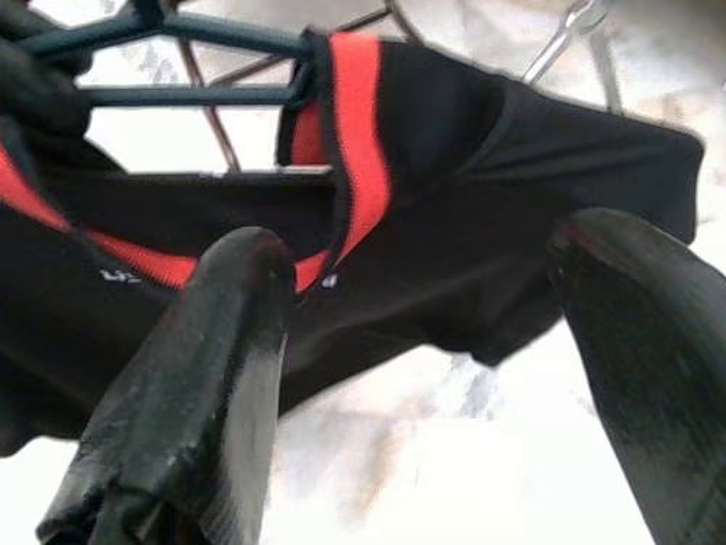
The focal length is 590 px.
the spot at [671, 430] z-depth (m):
0.070
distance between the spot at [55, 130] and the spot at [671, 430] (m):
0.175
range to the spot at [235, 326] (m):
0.067
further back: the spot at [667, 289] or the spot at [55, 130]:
spot at [55, 130]
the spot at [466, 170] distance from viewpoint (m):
0.191
